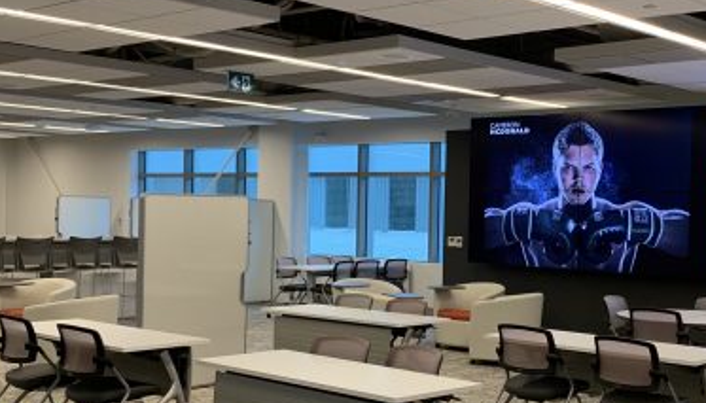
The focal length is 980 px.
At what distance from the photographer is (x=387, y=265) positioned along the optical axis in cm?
1542

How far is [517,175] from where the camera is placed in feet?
40.9

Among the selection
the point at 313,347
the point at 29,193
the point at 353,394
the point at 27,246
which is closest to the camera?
the point at 353,394

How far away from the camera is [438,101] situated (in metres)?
13.0

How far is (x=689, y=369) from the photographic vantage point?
21.6 ft

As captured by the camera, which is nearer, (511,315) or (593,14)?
(593,14)

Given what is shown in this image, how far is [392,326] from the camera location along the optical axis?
25.6ft

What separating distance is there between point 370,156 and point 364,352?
11558 mm

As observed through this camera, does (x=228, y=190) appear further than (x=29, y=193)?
No

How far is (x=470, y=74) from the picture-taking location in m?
10.1

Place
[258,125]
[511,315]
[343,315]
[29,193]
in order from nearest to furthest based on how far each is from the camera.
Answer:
1. [343,315]
2. [511,315]
3. [258,125]
4. [29,193]

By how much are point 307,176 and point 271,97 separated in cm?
445

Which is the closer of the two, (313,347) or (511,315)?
(313,347)

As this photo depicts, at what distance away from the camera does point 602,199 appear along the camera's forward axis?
11625 mm

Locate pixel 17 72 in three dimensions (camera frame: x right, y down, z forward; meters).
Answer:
(-3.74, -1.44, 11.45)

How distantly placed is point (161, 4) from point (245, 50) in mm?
2187

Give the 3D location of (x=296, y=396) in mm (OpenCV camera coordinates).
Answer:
(-305, 1061, 5330)

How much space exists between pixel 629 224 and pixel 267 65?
4.63m

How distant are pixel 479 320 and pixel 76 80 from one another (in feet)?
18.1

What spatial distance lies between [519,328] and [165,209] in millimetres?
3929

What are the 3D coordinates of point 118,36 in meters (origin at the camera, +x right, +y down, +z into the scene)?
(-2.04, -1.44, 8.85)

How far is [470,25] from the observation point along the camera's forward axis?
7.73 metres

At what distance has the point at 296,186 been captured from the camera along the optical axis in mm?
18038
